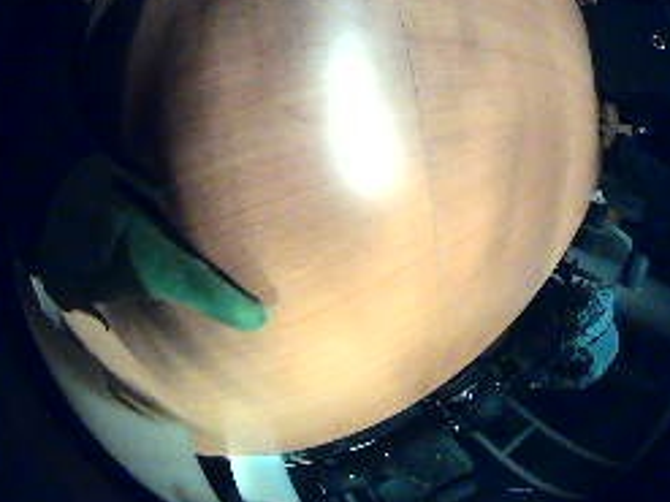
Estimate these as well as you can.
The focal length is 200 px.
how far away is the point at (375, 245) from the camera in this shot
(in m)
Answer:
0.091
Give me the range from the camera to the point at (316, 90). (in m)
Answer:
0.055
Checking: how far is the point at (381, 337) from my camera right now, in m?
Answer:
0.124
